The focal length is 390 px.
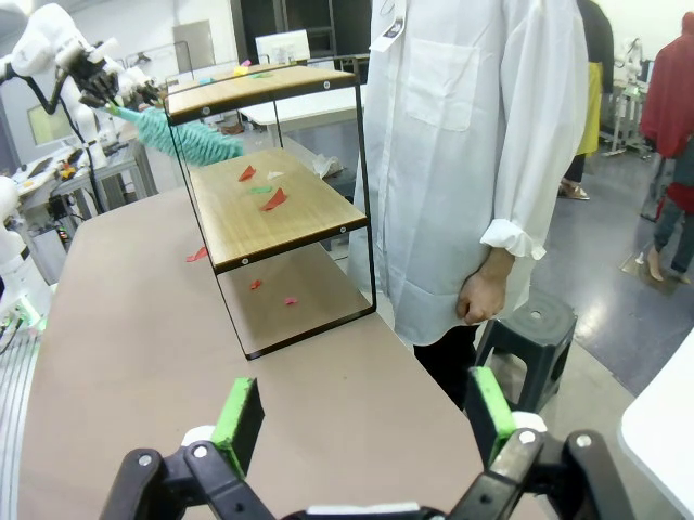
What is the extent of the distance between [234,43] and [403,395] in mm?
6752

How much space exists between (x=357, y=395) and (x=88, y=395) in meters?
0.405

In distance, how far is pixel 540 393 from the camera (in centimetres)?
111.2

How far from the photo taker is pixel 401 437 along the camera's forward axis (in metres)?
0.409

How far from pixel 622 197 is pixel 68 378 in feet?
11.174

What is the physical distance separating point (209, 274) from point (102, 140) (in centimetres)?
230.8

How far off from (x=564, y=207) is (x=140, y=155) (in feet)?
9.798

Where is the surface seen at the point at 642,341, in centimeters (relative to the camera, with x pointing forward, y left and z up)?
(140.8, -135.4, -32.7)

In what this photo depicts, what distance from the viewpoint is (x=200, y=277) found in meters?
0.708

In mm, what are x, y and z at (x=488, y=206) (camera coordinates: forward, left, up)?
(593, -226, 103)

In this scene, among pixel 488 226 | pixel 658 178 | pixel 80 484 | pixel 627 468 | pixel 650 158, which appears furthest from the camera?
pixel 650 158

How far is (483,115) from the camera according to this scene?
51.8 centimetres

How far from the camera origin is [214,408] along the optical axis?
461mm

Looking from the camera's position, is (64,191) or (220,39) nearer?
(64,191)

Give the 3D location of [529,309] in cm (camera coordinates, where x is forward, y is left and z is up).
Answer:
(117.7, -59.6, -12.7)

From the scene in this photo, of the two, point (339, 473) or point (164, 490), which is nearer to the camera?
point (164, 490)

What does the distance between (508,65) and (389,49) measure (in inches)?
7.89

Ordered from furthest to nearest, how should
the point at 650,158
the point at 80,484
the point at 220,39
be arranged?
the point at 220,39 > the point at 650,158 > the point at 80,484

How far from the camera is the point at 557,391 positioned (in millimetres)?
1292

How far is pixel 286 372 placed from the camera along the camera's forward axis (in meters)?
0.504

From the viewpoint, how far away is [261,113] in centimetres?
188.5

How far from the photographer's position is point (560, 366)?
1.194 metres

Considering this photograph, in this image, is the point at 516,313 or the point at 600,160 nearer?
the point at 516,313
